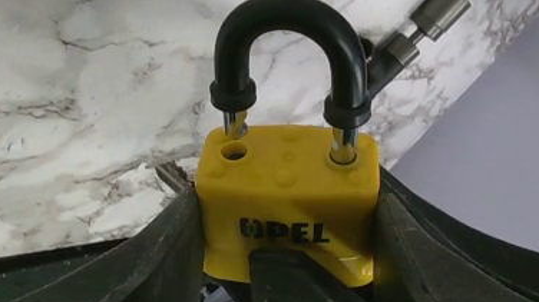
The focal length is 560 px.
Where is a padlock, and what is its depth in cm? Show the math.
Pixel: (294, 188)
Edge pixels: (210, 135), (374, 141)
Size in pixels = √((374 - 210)² + (141 - 135)²) = 164 px
True size ≈ 4.1 cm
Distance = focal length · true size / size in pixels = 560 · 4.1 / 164 = 14.0 cm
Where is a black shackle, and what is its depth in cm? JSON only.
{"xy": [281, 10], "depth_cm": 11.0}
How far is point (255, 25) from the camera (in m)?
0.112
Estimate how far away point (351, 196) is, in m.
0.130
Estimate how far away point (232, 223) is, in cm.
13.6
